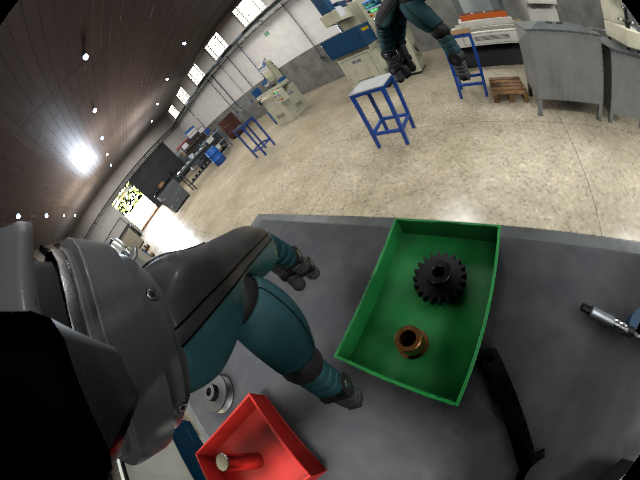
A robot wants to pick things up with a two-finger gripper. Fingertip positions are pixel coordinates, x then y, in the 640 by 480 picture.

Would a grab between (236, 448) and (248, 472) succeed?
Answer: Yes

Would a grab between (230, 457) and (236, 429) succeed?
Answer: No

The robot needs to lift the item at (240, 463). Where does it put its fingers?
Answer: [[236, 447], [242, 476]]

